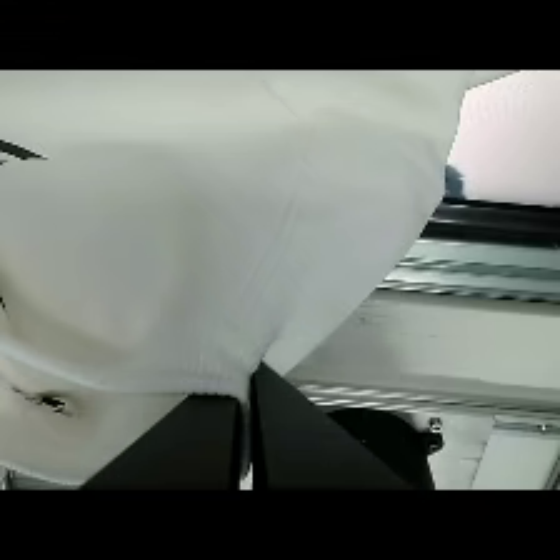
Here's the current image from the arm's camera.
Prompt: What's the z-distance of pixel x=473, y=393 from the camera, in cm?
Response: 43.5

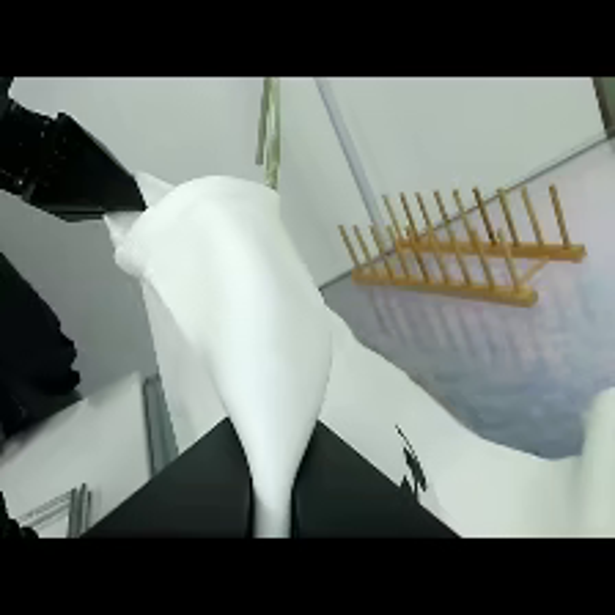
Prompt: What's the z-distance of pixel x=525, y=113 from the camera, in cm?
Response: 133.0

